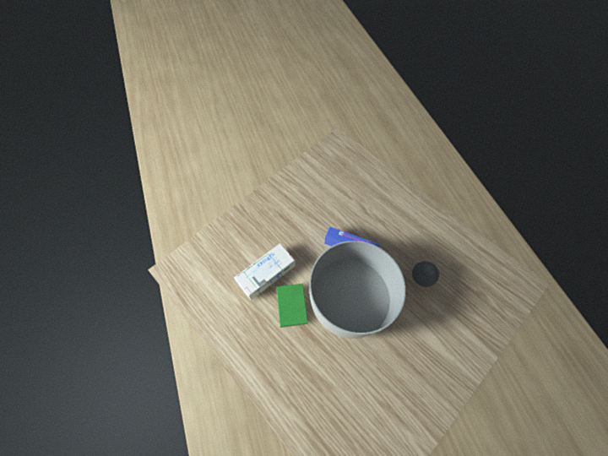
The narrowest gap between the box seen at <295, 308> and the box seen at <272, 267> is 1 centimeter.
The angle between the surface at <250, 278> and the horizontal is 0 degrees.
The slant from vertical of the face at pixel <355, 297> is 90 degrees.
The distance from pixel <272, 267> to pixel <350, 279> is 13 centimeters.
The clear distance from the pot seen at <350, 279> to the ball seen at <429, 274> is 4 centimeters.
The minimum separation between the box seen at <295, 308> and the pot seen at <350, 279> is 1 centimeter.
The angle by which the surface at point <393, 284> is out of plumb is 4 degrees.
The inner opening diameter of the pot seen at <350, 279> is 13 centimeters.
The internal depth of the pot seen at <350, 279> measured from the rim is 6 centimeters.
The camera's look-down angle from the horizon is 63 degrees.
